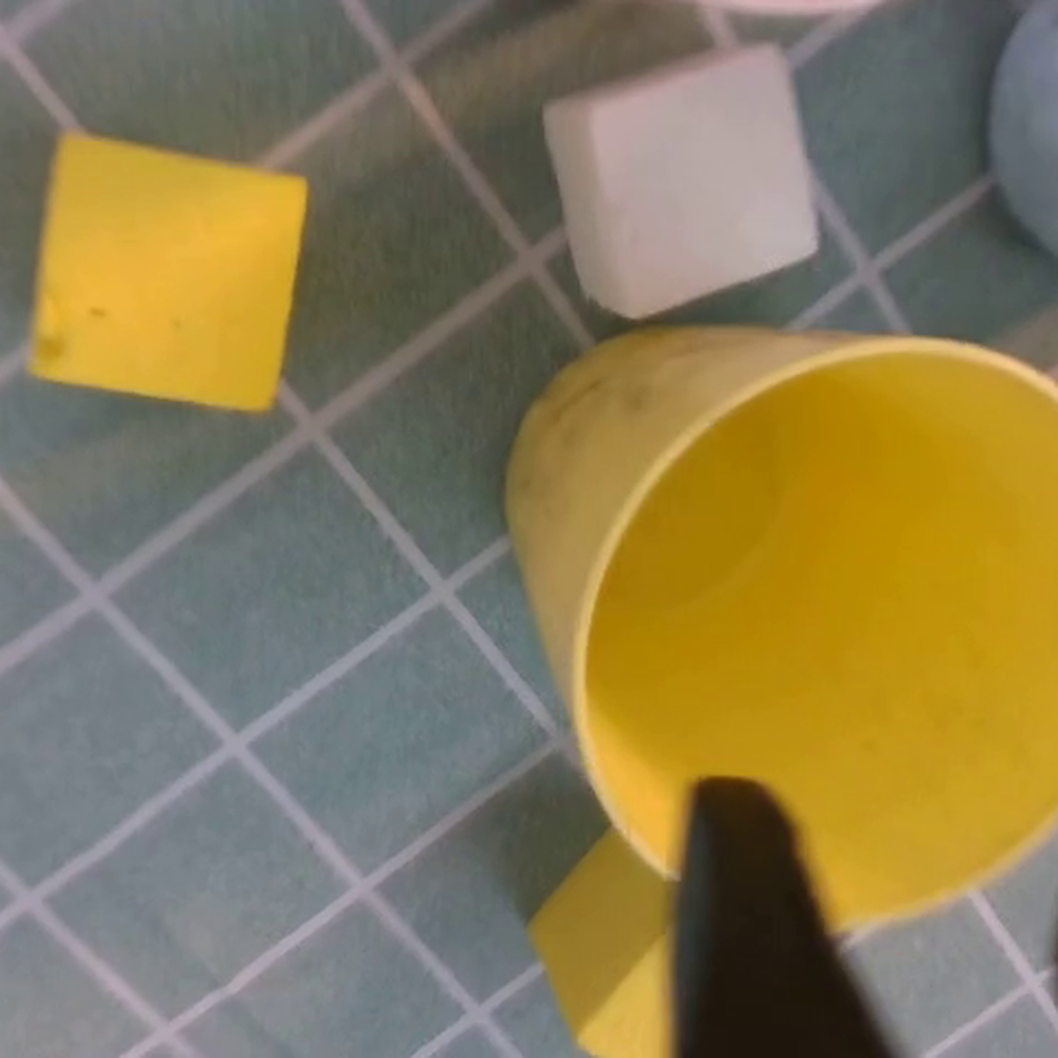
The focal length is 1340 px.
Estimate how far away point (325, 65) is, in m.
0.235
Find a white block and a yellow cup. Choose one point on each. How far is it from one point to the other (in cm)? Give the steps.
White block: pixel (684, 177), depth: about 21.4 cm
Yellow cup: pixel (838, 618), depth: about 22.2 cm
Offset across the image: about 7.6 cm
Depth offset = 22.2 - 21.4 = 0.8 cm
Total distance = sqrt(offset across the image^2 + depth offset^2) = sqrt(7.6^2 + 0.8^2) = 7.6 cm
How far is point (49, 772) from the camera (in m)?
0.254
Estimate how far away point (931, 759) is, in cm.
19.0
